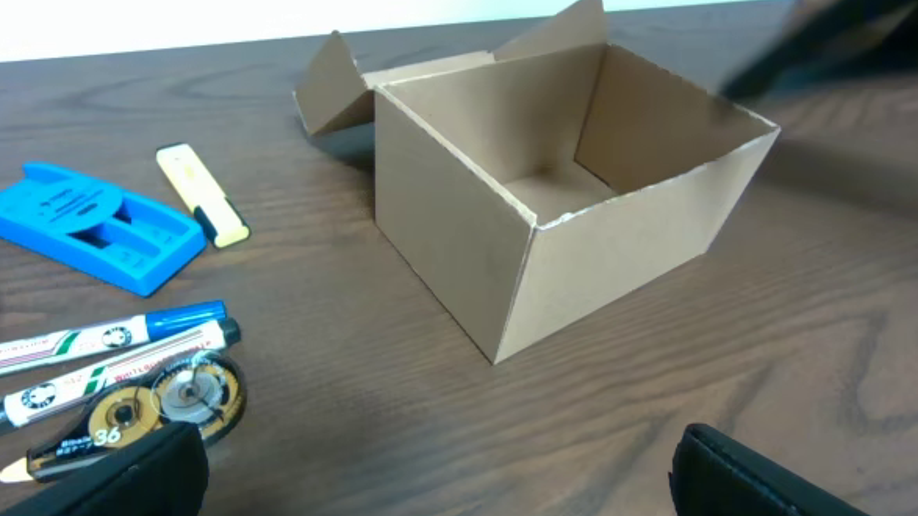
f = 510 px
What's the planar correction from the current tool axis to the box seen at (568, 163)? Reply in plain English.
The sideways and vertical offset from the gripper's axis to the box seen at (568, 163) is 11.2 cm to the right and 3.4 cm down.
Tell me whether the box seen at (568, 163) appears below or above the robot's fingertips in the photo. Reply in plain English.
The box seen at (568, 163) appears above the robot's fingertips in the photo.
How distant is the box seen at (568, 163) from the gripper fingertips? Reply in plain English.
From the end effector fingertips to the box seen at (568, 163) it is 37.2 cm.
